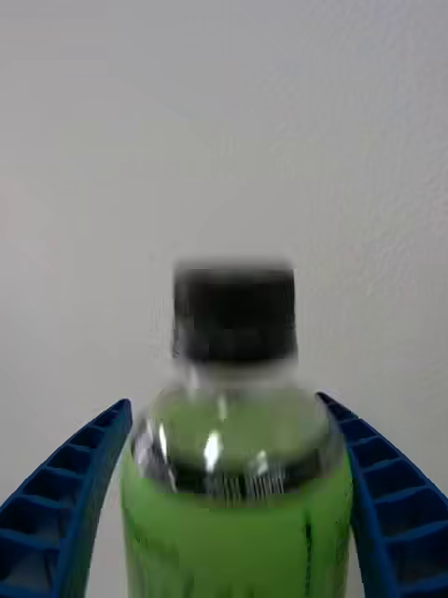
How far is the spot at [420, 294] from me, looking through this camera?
~24.8 centimeters
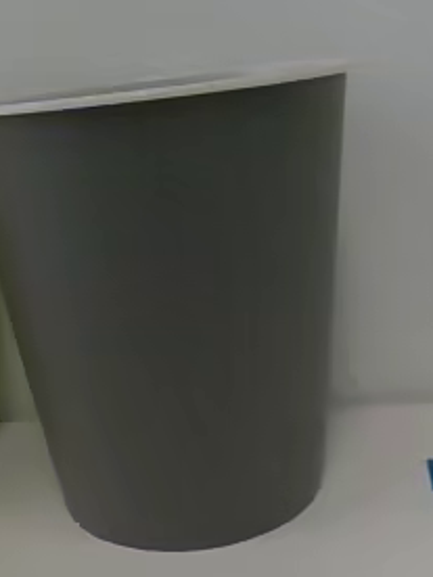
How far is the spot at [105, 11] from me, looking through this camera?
~51.1 centimeters
